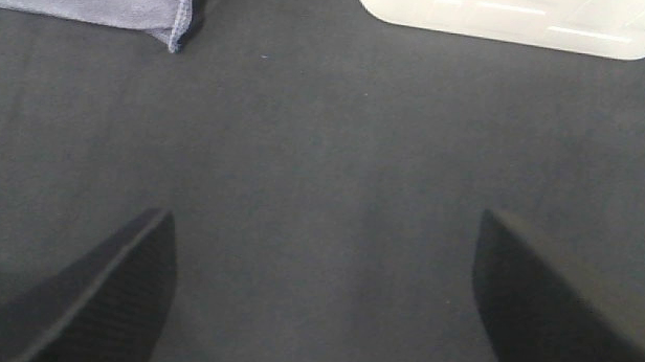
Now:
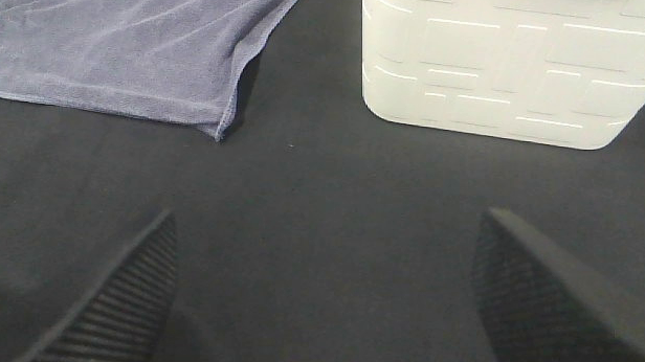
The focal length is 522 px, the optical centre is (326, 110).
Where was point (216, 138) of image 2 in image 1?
[170, 49]
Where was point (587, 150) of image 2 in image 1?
[626, 60]
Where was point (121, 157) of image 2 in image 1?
[56, 74]
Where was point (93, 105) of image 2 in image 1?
[11, 0]
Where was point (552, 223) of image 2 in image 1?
[571, 155]
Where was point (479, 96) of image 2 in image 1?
[505, 5]
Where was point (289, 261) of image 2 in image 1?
[266, 206]
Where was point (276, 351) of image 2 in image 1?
[254, 308]
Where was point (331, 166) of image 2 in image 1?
[314, 85]
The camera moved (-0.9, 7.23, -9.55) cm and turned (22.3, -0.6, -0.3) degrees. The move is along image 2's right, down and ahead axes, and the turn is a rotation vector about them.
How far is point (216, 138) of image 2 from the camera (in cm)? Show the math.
Same point in image 1: (170, 49)
Lens distortion: small
Without the rotation = (170, 49) rotated by (-22.3, 0.6, 0.3) degrees = (171, 255)
Disparity in y = 255 − 138 = 117 px
Pixels from centre = 255 − 110 = 145 px
Depth = (focal length × move down − pixels from centre × move ahead) ÷ disparity = (522 × 7.23 − 145 × (-9.55)) ÷ 117 = (3774.06 − (-1384.75)) ÷ 117 = 5158.81 ÷ 117 = 44.1 cm
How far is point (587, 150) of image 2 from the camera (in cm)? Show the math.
Same point in image 1: (626, 60)
Lens distortion: small
Without the rotation = (626, 60) rotated by (-22.3, 0.6, 0.3) degrees = (645, 270)
Disparity in y = 270 − 150 = 120 px
Pixels from centre = 270 − 110 = 160 px
Depth = (focal length × move down − pixels from centre × move ahead) ÷ disparity = (522 × 7.23 − 160 × (-9.55)) ÷ 120 = (3774.06 − (-1528)) ÷ 120 = 5302.06 ÷ 120 = 44.2 cm
